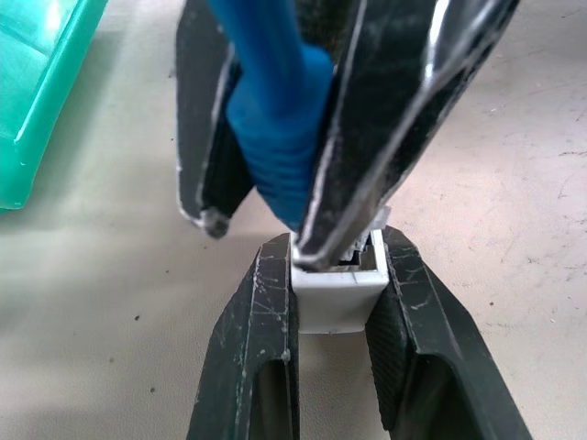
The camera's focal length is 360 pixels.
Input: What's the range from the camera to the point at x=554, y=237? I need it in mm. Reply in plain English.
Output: Measured from the camera, the point at x=554, y=237 is 97mm away.
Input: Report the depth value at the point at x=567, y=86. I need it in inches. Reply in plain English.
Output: The estimated depth of the point at x=567, y=86 from the camera is 5in.
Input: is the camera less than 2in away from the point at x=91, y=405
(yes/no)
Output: No
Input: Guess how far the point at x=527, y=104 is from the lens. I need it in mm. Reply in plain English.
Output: The point at x=527, y=104 sits 117mm from the camera.
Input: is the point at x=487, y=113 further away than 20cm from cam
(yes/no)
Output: No
